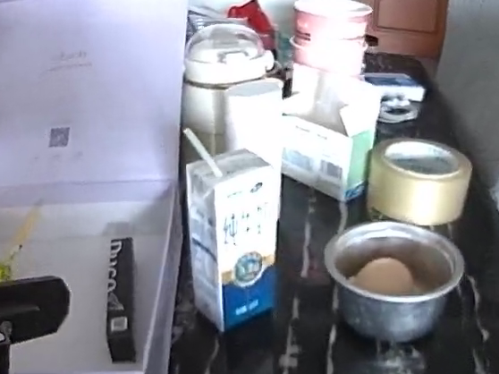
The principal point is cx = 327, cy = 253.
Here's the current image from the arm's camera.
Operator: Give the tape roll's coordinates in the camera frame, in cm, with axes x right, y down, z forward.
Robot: (9.4, -7.9, 51.0)
